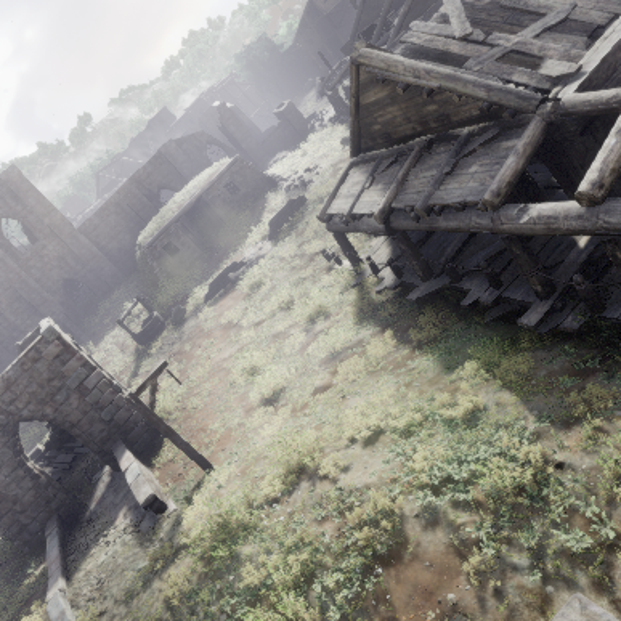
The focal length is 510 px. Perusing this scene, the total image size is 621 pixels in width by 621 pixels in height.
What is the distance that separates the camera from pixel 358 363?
15.2 metres

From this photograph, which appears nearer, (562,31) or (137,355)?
(562,31)

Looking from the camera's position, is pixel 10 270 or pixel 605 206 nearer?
pixel 605 206

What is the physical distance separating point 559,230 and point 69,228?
32.9 metres

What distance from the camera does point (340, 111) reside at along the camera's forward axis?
39.1 metres

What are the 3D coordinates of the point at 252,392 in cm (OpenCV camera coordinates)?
(-199, 267, 1675)

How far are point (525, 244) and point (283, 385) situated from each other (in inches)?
328

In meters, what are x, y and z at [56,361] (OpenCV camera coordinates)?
(-8.65, 1.74, 16.36)

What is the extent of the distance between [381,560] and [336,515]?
1325 mm

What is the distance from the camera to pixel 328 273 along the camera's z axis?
21.9 metres

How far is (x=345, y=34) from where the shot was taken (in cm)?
7222

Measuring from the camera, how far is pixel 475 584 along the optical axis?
27.0 ft

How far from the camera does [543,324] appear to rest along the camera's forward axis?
12.2m

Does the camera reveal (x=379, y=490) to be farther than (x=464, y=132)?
No

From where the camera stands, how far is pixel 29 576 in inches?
576

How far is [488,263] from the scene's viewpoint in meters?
14.8

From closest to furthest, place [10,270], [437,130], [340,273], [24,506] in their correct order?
[437,130]
[24,506]
[340,273]
[10,270]

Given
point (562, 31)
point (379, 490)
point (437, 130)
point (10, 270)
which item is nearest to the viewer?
point (379, 490)

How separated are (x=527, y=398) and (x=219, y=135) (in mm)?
49400

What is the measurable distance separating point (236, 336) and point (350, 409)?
9.50m

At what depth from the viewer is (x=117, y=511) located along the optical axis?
50.3 feet

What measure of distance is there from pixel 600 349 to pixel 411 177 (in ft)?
21.9

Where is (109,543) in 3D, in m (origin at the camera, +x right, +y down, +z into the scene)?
(-5.60, 6.44, 13.61)
